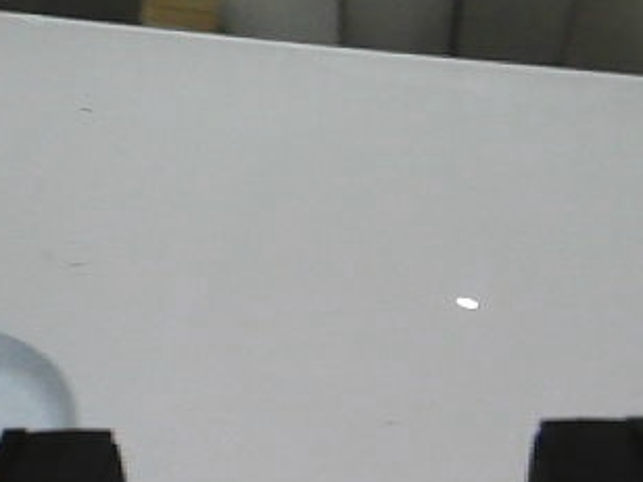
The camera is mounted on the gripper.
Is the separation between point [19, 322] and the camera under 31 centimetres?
no
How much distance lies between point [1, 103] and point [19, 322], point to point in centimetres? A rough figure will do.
29
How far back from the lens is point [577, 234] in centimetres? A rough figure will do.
72
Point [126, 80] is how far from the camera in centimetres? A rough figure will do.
89
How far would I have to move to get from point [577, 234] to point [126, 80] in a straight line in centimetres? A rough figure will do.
41
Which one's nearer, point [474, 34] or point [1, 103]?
point [1, 103]
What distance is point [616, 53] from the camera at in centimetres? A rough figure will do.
102
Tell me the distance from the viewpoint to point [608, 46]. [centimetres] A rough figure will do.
102
